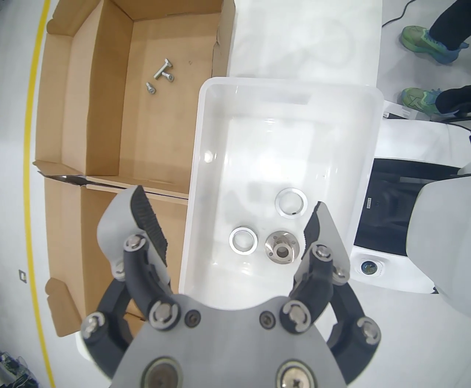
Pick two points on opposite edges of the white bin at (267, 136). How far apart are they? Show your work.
Real span ≈ 19.5 cm
Edge pixels: (190, 186), (362, 204)
Span in the image = √((362 − 190)² + (204 − 186)²) = 173 px
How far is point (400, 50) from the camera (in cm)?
75.6
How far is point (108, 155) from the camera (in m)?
0.33
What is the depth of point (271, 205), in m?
0.30
